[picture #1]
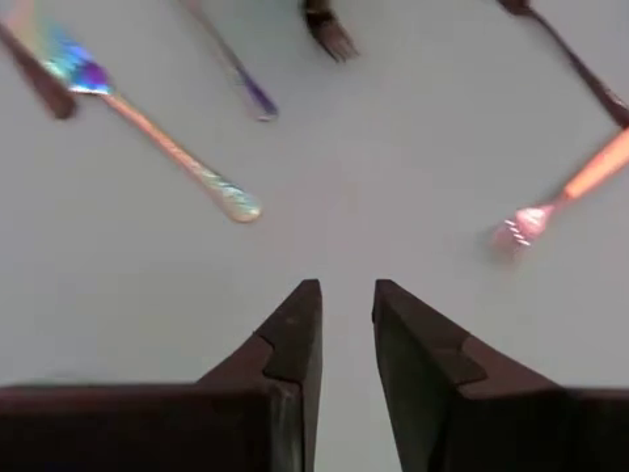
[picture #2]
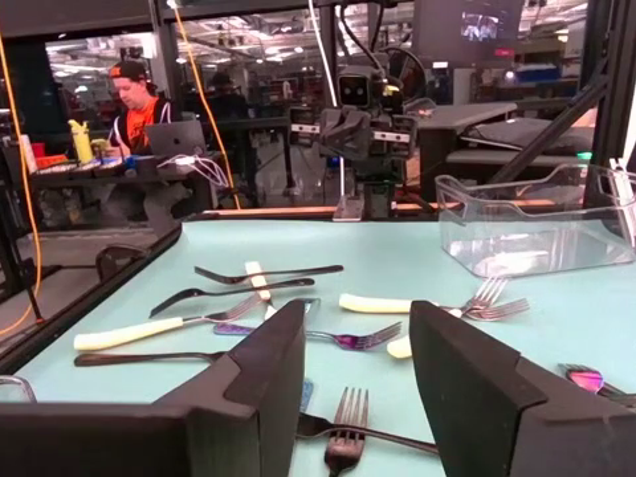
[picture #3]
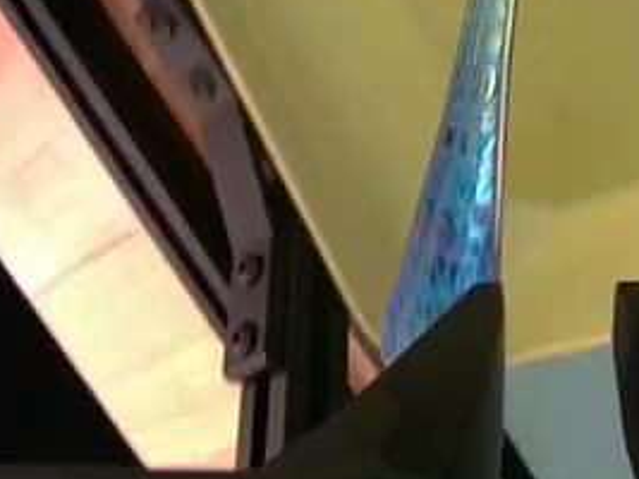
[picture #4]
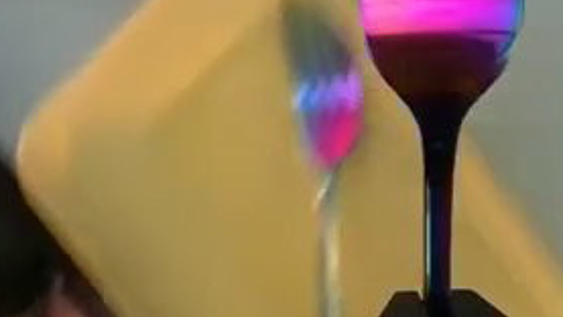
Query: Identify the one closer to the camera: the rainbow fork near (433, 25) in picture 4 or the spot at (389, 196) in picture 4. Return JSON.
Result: {"result": "rainbow fork near (433, 25) in picture 4"}
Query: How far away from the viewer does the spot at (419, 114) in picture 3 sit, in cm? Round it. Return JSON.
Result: {"result_cm": 20}
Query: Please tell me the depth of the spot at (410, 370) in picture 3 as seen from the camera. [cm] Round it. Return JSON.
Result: {"result_cm": 8}
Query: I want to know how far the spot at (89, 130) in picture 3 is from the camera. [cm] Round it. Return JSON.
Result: {"result_cm": 27}
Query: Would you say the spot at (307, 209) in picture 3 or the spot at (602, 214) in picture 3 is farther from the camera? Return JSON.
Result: {"result": "spot at (602, 214) in picture 3"}
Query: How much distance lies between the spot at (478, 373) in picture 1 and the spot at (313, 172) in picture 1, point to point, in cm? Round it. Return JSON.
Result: {"result_cm": 27}
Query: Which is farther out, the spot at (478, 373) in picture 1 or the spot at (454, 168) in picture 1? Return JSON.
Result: {"result": "spot at (454, 168) in picture 1"}
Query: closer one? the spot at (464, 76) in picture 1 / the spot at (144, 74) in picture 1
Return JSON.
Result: {"result": "spot at (144, 74) in picture 1"}
